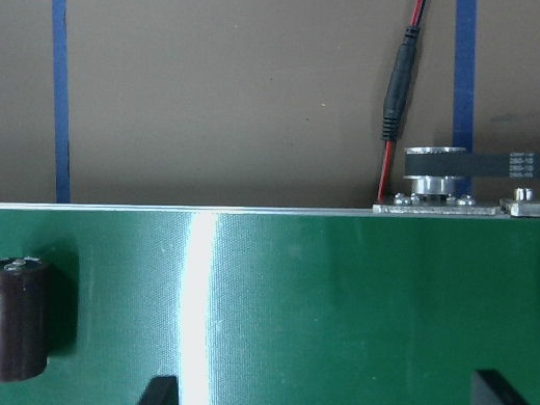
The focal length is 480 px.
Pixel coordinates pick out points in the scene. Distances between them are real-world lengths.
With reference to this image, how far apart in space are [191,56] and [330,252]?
0.498 ft

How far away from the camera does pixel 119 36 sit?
11.66 inches

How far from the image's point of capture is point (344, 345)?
0.206 meters

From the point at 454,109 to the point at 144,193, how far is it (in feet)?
0.606

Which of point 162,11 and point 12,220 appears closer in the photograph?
point 12,220

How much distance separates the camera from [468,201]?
19.0 cm

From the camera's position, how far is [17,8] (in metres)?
0.316

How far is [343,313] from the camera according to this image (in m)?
0.205

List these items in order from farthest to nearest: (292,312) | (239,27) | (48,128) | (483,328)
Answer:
1. (48,128)
2. (239,27)
3. (292,312)
4. (483,328)

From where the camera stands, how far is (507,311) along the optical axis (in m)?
0.186

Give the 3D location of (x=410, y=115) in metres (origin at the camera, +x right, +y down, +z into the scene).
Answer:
(0.074, -0.046, 0.251)

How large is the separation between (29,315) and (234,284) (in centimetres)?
10.4

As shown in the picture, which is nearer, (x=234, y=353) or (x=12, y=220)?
(x=234, y=353)

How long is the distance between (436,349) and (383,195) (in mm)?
89

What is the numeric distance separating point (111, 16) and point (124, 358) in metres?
0.201

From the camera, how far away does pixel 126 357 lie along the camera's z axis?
0.237 meters

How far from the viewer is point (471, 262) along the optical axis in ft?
0.616

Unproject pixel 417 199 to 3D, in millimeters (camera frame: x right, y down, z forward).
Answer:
(67, -1, 214)

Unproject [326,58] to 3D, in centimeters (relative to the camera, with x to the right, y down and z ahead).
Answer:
(3.1, -7.9, 26.2)

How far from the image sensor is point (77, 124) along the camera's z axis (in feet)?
1.011

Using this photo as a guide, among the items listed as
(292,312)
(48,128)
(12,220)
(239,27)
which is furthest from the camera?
(48,128)

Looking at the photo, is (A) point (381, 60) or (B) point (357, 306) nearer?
(B) point (357, 306)

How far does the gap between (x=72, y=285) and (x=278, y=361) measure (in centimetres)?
11.1
